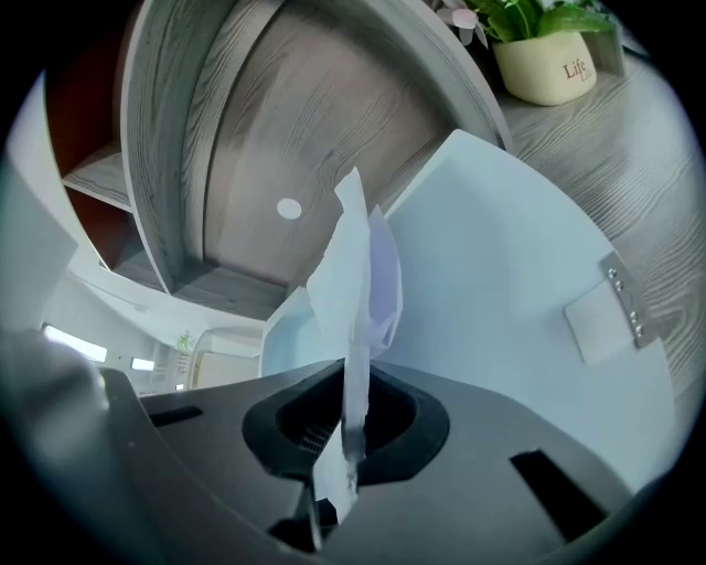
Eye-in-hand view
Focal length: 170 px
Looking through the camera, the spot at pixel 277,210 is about 29.5 cm away.
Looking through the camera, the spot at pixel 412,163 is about 22.9 cm away.
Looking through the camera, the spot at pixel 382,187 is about 27.1 cm away.
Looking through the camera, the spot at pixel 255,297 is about 47.0 cm away.
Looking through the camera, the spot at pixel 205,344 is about 83.9 cm away.
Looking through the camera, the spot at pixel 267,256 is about 40.7 cm away.
